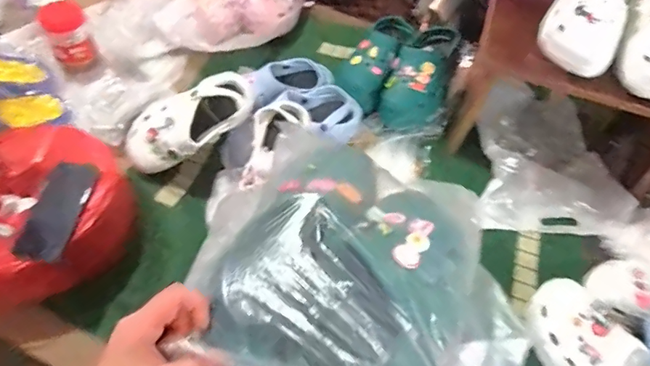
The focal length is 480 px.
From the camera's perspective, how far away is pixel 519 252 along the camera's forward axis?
0.899 metres

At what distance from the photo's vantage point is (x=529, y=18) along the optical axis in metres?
0.808

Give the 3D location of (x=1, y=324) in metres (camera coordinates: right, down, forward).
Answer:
(-0.614, 0.267, 0.954)

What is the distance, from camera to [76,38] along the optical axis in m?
1.024

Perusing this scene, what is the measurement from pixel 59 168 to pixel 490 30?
780 mm

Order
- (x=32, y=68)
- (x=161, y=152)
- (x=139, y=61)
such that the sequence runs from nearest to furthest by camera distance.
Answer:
1. (x=161, y=152)
2. (x=32, y=68)
3. (x=139, y=61)

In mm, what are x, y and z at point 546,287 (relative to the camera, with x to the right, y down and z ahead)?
(377, 175, 837)

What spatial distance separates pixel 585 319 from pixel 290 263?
572 mm

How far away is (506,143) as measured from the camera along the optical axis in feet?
3.172

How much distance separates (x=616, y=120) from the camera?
991 mm

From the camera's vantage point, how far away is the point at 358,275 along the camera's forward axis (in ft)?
1.338

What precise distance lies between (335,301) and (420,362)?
0.255 ft

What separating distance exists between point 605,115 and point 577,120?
2.14 inches

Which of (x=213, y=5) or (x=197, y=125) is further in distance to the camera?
(x=213, y=5)

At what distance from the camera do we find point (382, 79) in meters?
1.018

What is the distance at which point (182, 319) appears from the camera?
424mm

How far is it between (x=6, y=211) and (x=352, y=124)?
2.009 feet

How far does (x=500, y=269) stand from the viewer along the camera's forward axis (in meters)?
0.905

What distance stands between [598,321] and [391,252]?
0.506m

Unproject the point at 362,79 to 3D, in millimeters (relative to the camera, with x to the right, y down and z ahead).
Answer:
(82, -225, 1028)

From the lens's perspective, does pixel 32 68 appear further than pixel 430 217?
Yes

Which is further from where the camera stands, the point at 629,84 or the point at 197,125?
the point at 197,125

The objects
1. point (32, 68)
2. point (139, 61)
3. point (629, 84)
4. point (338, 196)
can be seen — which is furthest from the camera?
point (139, 61)
